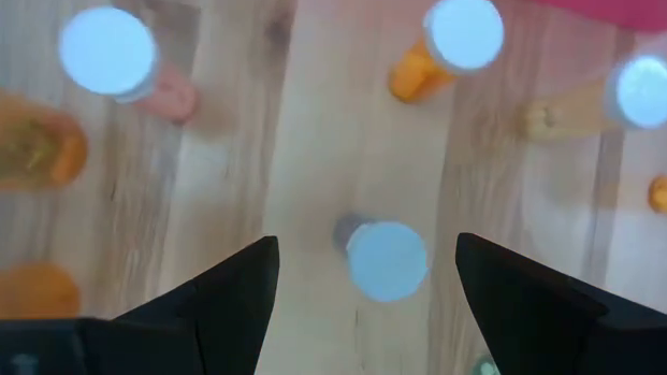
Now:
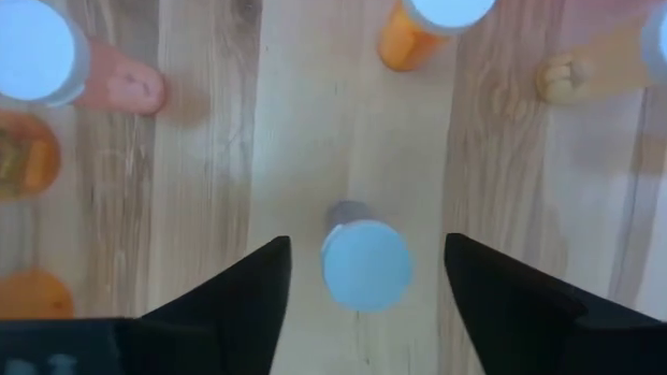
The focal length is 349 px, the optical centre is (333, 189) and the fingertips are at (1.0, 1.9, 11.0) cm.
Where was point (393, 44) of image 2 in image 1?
[405, 78]
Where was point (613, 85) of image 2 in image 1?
[581, 128]
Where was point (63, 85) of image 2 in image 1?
[137, 85]
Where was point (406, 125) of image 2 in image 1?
[409, 150]
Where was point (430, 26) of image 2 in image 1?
[444, 63]
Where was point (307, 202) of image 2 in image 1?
[317, 212]
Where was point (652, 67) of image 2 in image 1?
[611, 117]
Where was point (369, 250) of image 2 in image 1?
[391, 247]
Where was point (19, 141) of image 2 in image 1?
[54, 136]
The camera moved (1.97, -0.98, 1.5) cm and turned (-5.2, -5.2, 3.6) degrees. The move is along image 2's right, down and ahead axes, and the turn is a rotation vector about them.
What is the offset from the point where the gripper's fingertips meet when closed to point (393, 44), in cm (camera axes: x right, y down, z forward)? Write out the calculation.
Same point in image 1: (405, 78)
Lens distortion: small
Corrected for the turn = (405, 78) rotated by (5.2, 5.2, -3.6) degrees = (433, 33)
Disparity in x = 433 - 393 = 40 px
Pixels from centre = 433 - 333 = 100 px
Depth = (focal length * move right - pixels from centre * move ahead) / disparity = (349 * 1.97 - 100 * 1.5) / 40 = (687.53 - 150) / 40 = 537.53 / 40 = 13.4 cm
Right of the camera = (x - centre x) * depth / focal length = (393 - 333) * 13.4 / 349 = 2.3 cm
Down from the camera = (y - centre y) * depth / focal length = (44 - 189) * 13.4 / 349 = -5.6 cm
Offset = (right, down, depth) - fingertips = (2.3, -5.6, 13.4) - (1.0, 1.9, 11.0) = (1.3, -7.5, 2.4) cm
Would the fingertips close on that exact spot? no
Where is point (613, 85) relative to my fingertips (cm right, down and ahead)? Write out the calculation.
Same point in image 1: (581, 128)
Lens distortion: small
Corrected for the turn = (581, 128) rotated by (5.2, 5.2, -3.6) degrees = (633, 71)
Disparity in x = 633 - 613 = 20 px
Pixels from centre = 633 - 333 = 300 px
Depth = (focal length * move right - pixels from centre * move ahead) / disparity = (349 * 1.97 - 300 * 1.5) / 20 = (687.53 - 450) / 20 = 237.53 / 20 = 11.9 cm
Right of the camera ≈ 9.7 cm
Down from the camera ≈ -3.6 cm
Offset = (right, down, depth) - fingertips = (9.7, -3.6, 11.9) - (1.0, 1.9, 11.0) = (8.7, -5.5, 0.9) cm
Would the fingertips close on that exact spot? no
